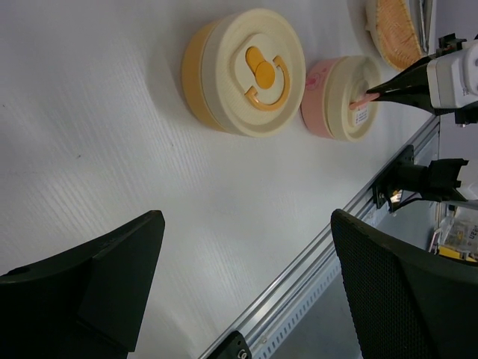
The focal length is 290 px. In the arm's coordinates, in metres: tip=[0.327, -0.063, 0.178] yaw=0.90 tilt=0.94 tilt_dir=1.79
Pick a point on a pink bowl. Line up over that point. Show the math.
Pink bowl: pixel (312, 106)
Where the gripper would land: (131, 174)
Error right in the picture: about 0.241 m
Error up in the picture: about 0.068 m
Picture right, in the arm's axes = (cos(yaw), sin(yaw)) = (cos(0.90), sin(0.90)) = (0.622, 0.783)
Picture up, in the arm's axes = (-sin(yaw), cos(yaw)) = (-0.783, 0.622)
Move = error right * picture right + error up * picture up = 0.241 * (0.622, 0.783) + 0.068 * (-0.783, 0.622) = (0.097, 0.231) m
New position = tip + move = (0.327, -0.063) + (0.097, 0.231) = (0.424, 0.168) m
Distance to move = sqrt(0.097^2 + 0.231^2) = 0.251 m
Lined up before the move (within 0.02 m)? 0.251 >= 0.02, so no
